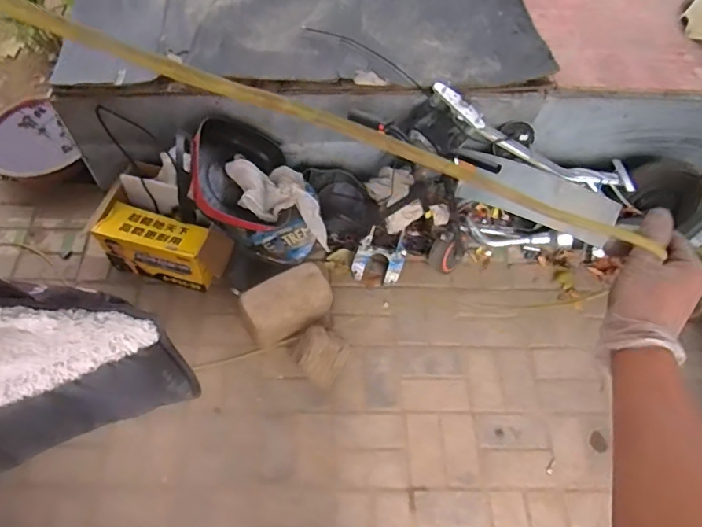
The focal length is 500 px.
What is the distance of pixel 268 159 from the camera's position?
58.69 inches

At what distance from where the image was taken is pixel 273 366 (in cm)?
136.8

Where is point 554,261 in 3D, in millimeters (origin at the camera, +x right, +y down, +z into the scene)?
(644, -6, 1647)

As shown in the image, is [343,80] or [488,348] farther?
[488,348]

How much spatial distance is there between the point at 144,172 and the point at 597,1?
154.4 centimetres

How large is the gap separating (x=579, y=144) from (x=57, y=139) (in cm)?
192.0

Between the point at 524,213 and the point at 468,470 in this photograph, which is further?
the point at 524,213

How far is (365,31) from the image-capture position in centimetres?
149.9

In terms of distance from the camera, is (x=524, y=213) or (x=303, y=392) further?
(x=524, y=213)

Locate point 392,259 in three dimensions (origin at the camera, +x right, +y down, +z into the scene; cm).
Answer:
(12.2, -1.0, 151.7)

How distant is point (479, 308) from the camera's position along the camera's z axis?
1.53 meters

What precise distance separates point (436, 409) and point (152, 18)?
137.9 cm

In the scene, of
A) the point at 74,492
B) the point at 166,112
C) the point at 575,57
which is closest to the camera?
the point at 74,492

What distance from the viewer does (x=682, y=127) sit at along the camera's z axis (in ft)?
5.03

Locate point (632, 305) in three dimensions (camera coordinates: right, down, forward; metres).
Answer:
(0.237, 0.036, 0.442)

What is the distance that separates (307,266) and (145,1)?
93.2cm

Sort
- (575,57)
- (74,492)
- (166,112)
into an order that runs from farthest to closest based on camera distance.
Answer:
(575,57) > (166,112) > (74,492)

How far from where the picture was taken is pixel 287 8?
150.9cm

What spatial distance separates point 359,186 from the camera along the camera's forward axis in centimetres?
157.2

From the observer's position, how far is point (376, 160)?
5.047ft

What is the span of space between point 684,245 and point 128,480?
1.27 m

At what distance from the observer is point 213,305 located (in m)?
1.44

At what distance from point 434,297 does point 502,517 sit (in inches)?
23.35
